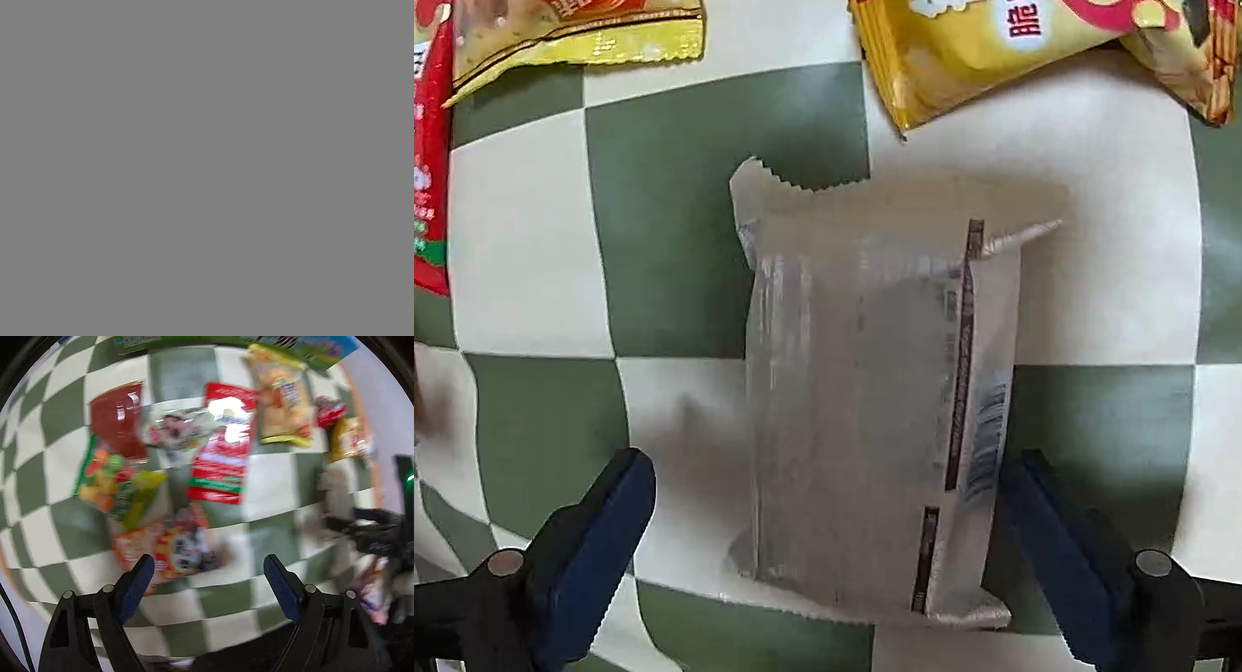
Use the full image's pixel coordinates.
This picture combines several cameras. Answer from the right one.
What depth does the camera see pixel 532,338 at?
185mm
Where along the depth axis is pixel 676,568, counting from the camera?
179mm
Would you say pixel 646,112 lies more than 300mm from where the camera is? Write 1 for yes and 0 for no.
0
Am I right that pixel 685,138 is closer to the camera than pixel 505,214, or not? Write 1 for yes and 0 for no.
1
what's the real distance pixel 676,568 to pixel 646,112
167mm
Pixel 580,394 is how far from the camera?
179mm
